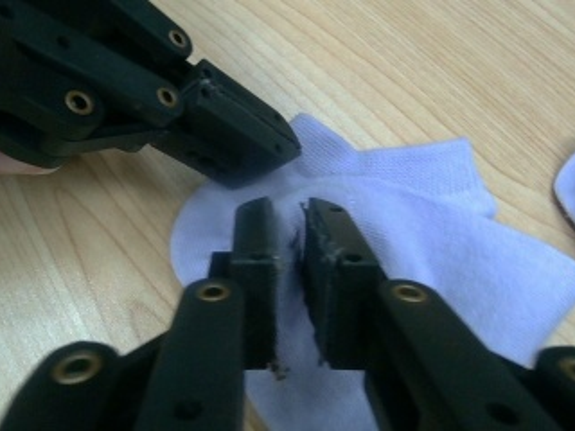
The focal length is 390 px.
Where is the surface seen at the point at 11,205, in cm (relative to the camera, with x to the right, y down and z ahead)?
(-9.2, -0.3, 12.2)

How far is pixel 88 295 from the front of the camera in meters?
0.113

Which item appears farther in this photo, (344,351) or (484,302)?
(484,302)

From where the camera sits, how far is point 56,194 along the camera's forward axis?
0.410ft

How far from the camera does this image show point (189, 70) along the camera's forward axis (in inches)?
4.07

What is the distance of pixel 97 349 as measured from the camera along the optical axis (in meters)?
0.056

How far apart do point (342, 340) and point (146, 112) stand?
62mm

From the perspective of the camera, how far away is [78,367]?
0.054m

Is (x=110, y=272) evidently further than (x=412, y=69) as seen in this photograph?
No

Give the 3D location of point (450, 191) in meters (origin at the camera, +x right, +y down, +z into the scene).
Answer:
(0.046, -0.007, 0.117)

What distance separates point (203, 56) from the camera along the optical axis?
0.156 metres

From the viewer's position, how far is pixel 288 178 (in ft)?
0.381

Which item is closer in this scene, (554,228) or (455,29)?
(554,228)

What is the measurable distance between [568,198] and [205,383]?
142 millimetres

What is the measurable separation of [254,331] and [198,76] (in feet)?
0.211

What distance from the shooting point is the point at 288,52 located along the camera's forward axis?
0.161m

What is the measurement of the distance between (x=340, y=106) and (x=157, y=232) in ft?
0.272

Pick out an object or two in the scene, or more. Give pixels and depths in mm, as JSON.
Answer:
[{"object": "white ankle sock", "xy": [446, 236], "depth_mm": 102}]
